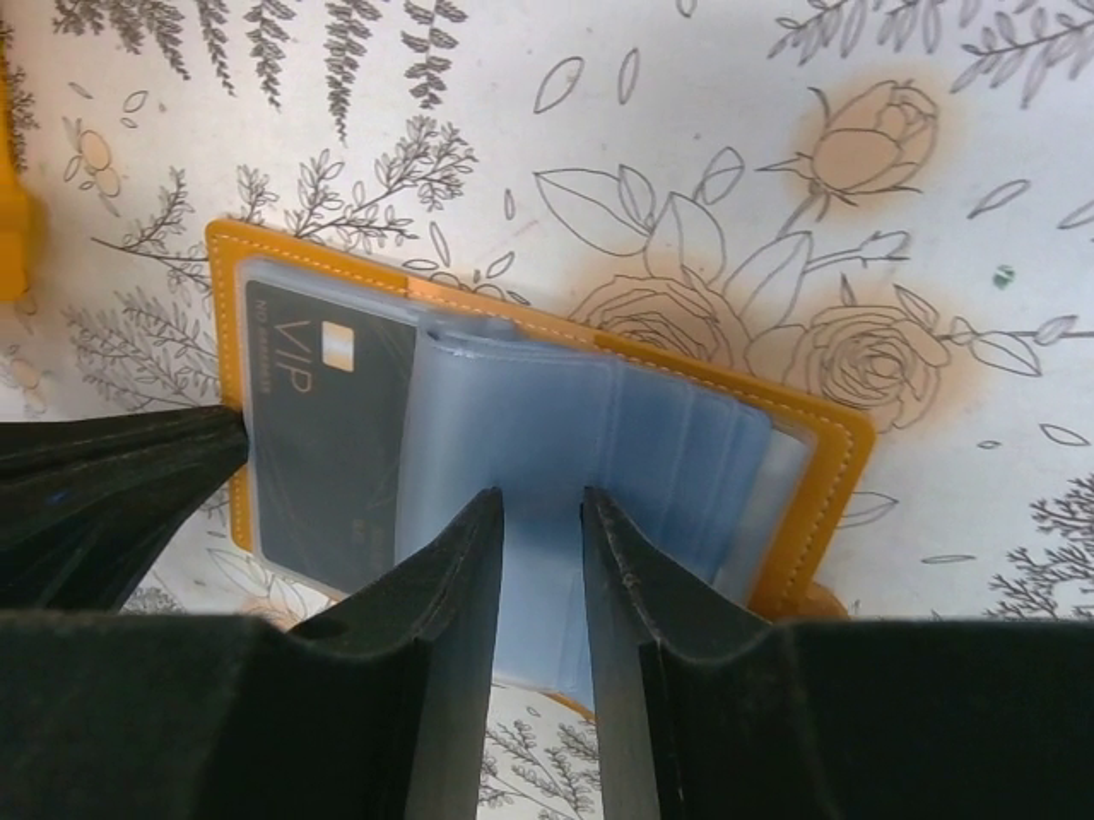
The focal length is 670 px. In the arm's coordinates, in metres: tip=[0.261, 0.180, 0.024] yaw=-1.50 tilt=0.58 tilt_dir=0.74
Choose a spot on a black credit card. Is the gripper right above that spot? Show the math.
Black credit card: at (332, 366)
Spot straight below the gripper: (545, 500)
Gap right in the picture: about -0.055 m
Gap up in the picture: about 0.024 m
Picture right, in the arm's axes = (cos(yaw), sin(yaw)) = (cos(-1.50), sin(-1.50)) = (0.071, -0.997)
Picture up, in the arm's axes = (-sin(yaw), cos(yaw)) = (0.997, 0.071)
Move = gap right * picture right + gap up * picture up = -0.055 * (0.071, -0.997) + 0.024 * (0.997, 0.071) = (0.020, 0.057) m
Target = tip + move = (0.261, 0.180) + (0.020, 0.057) = (0.281, 0.237) m
Length of the move = sqrt(0.020^2 + 0.057^2) = 0.060 m
Lined up (within 0.02 m)? 0.060 >= 0.02, so no
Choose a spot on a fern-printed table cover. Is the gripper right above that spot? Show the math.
Fern-printed table cover: at (829, 197)
Spot straight below the gripper: (545, 500)
Gap right in the picture: about 0.049 m
Gap up in the picture: about 0.067 m
Picture right, in the arm's axes = (cos(yaw), sin(yaw)) = (cos(-1.50), sin(-1.50)) = (0.071, -0.997)
Picture up, in the arm's axes = (-sin(yaw), cos(yaw)) = (0.997, 0.071)
Move = gap right * picture right + gap up * picture up = 0.049 * (0.071, -0.997) + 0.067 * (0.997, 0.071) = (0.070, -0.044) m
Target = tip + move = (0.261, 0.180) + (0.070, -0.044) = (0.331, 0.136) m
Length of the move = sqrt(0.070^2 + (-0.044)^2) = 0.083 m
Lined up (within 0.02 m)? 0.083 >= 0.02, so no
